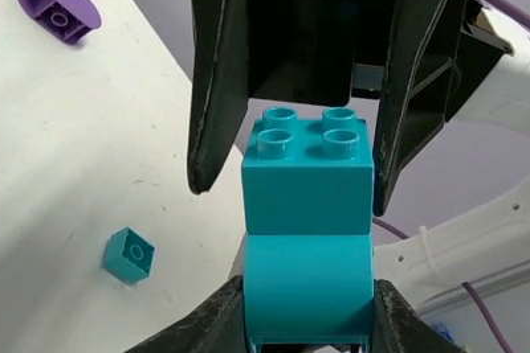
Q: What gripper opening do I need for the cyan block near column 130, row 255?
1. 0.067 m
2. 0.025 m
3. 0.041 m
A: 3. 0.041 m
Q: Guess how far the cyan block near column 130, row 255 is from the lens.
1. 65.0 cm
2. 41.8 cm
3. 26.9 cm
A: 2. 41.8 cm
